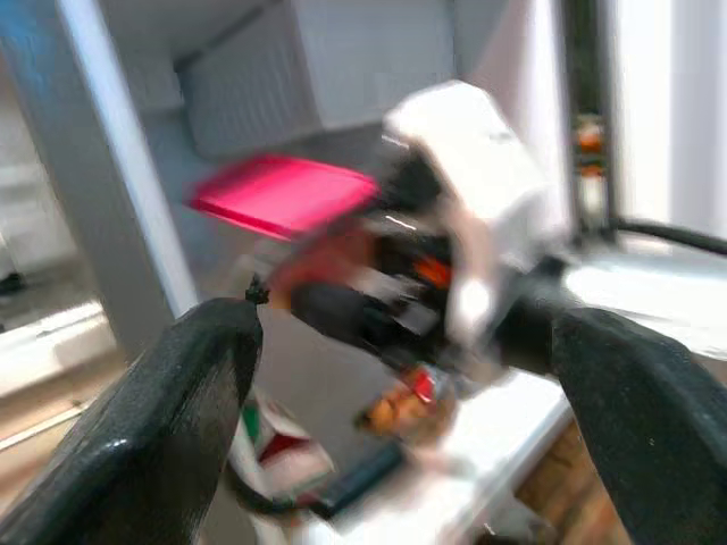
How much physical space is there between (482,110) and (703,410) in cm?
12.1

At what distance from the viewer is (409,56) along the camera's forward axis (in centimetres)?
40.8

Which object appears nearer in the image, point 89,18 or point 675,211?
point 89,18

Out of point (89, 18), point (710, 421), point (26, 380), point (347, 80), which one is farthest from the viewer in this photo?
point (26, 380)

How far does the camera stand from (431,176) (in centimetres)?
15.4

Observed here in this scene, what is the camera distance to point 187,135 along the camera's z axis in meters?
0.498

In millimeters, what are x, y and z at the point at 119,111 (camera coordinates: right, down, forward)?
(-90, -58, 165)

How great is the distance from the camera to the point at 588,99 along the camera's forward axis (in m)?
0.382

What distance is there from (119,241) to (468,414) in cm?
36.8

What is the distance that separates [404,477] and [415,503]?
2.8cm

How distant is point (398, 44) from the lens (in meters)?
0.397

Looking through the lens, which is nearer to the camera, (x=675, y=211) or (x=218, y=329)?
(x=218, y=329)

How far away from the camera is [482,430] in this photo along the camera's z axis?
0.423 metres

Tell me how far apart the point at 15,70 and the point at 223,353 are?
0.440 feet

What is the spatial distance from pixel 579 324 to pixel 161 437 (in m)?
0.076

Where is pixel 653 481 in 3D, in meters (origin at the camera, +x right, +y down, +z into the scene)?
(0.043, 0.032, 0.069)

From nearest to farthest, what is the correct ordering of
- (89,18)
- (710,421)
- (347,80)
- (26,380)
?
1. (710,421)
2. (89,18)
3. (347,80)
4. (26,380)

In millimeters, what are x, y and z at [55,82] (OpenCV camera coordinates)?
(-103, -63, 151)

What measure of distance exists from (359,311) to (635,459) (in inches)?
5.54

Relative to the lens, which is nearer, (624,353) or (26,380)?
(624,353)

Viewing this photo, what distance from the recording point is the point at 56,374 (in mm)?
533

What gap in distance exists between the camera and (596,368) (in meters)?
0.083

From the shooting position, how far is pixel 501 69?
0.420 meters
